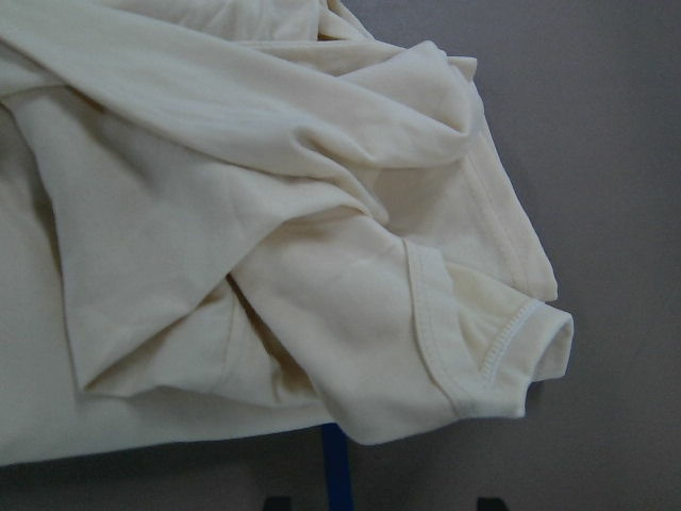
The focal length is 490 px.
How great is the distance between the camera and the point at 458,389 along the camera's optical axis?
0.546 feet

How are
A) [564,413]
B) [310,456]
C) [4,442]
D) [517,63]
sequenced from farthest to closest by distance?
[517,63] → [564,413] → [310,456] → [4,442]

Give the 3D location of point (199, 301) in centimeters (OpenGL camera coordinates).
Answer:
(-5.0, -1.7, -17.4)

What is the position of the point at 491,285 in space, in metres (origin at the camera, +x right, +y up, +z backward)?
(0.063, -0.013, -0.207)

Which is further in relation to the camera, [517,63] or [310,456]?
[517,63]

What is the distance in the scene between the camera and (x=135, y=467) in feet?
0.619

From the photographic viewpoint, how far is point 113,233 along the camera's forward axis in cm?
17.7

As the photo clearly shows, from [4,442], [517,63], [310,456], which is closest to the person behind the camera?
[4,442]

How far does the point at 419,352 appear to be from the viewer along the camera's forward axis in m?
0.172

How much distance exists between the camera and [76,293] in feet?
0.576

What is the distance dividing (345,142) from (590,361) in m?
0.159

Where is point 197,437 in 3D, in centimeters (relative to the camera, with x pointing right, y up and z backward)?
(-5.5, -7.0, -18.8)

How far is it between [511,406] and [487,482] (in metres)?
0.064

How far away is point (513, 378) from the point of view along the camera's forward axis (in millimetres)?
174

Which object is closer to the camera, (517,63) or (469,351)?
(469,351)

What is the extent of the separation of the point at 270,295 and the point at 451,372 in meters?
0.069

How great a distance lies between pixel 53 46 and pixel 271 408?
157mm

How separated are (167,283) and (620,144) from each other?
24.9cm

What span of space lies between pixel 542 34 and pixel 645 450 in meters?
0.226

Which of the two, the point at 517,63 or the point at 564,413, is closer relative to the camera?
the point at 564,413

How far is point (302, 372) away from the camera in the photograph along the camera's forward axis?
0.187 meters

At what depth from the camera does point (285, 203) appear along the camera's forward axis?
0.578 feet

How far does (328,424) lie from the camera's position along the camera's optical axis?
0.674 feet
